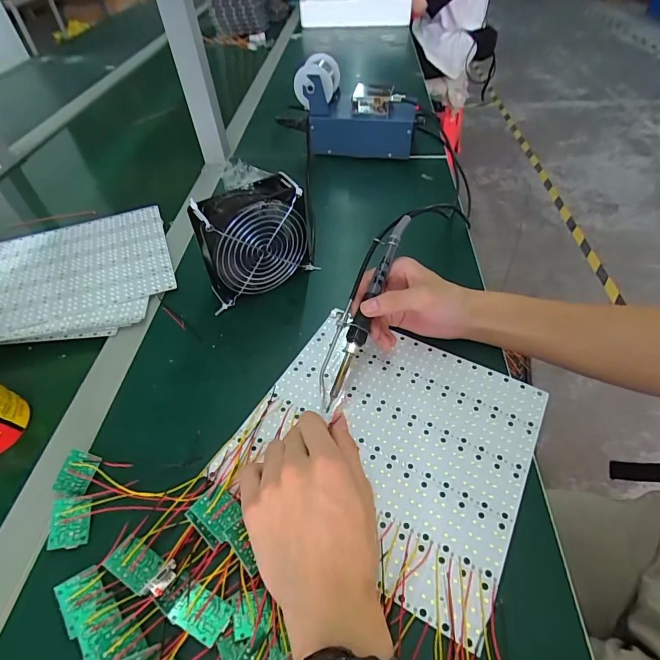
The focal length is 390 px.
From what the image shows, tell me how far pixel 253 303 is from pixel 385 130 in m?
0.407

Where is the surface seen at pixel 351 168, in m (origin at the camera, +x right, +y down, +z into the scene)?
(0.038, -0.289, 0.707)

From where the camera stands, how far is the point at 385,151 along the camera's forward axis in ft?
2.282

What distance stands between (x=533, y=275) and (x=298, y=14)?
1.340 m

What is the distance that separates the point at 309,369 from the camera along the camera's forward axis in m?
0.410

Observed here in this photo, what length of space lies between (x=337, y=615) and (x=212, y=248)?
0.334m

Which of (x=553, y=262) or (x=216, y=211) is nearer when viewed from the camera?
(x=216, y=211)

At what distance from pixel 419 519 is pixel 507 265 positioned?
5.492ft

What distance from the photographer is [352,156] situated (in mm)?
714

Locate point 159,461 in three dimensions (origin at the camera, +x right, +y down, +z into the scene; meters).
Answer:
(-0.147, 0.114, 0.342)

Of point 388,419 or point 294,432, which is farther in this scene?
point 388,419

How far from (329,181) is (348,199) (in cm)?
4.9

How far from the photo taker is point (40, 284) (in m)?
0.507

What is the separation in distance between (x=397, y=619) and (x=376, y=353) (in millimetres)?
228

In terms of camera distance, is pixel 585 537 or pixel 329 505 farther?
pixel 585 537

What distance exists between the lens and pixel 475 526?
308 millimetres

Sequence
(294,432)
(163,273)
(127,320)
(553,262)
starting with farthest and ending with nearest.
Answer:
(553,262) > (163,273) > (127,320) > (294,432)

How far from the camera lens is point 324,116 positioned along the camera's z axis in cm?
67.3

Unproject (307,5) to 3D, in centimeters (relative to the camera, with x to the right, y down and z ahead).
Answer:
(-7.6, -107.3, 130.6)

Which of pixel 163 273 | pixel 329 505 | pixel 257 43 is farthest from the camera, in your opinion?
pixel 257 43

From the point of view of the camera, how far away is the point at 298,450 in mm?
284

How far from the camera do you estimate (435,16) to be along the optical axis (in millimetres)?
2254

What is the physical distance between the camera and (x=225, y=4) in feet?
4.249
